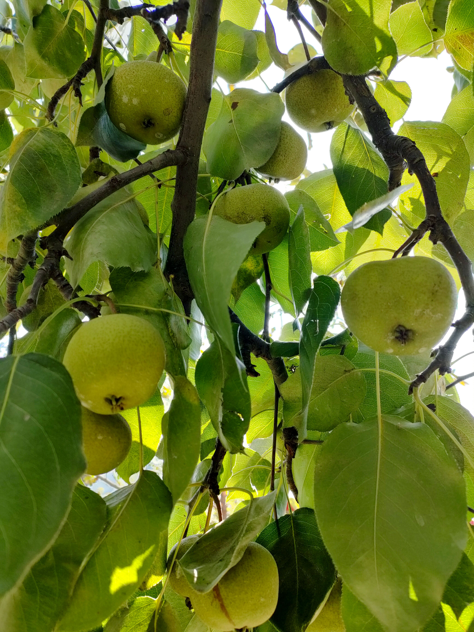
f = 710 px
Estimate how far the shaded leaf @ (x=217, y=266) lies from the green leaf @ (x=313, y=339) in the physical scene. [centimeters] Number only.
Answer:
8.1
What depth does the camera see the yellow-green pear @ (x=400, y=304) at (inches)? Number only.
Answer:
17.4
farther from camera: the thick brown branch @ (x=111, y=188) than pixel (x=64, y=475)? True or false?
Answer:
true
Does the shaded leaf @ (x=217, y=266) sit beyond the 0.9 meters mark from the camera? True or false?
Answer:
false
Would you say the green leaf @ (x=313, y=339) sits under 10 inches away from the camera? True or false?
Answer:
false
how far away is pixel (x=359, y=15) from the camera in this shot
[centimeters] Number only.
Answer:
50.1
